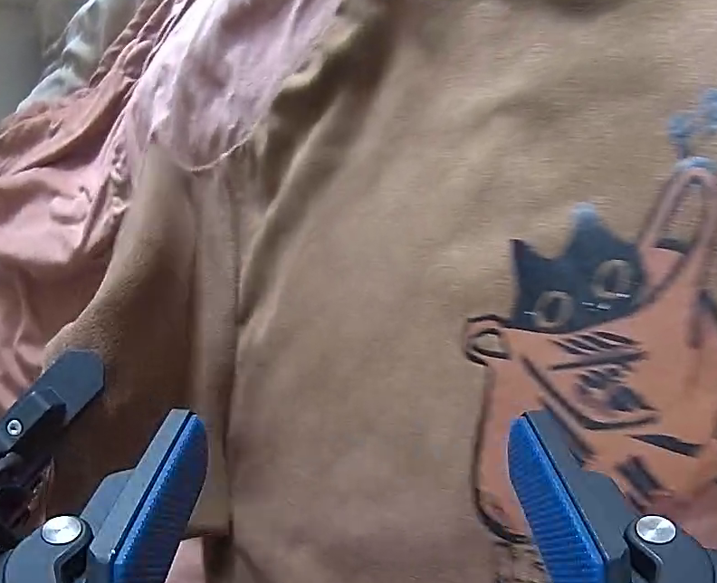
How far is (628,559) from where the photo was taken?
0.07 meters

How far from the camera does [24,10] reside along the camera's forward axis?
1145 mm

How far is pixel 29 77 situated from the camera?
1.11 metres

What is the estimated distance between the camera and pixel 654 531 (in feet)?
0.25

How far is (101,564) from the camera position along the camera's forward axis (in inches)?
2.84

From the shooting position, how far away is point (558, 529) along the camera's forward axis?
0.289 feet
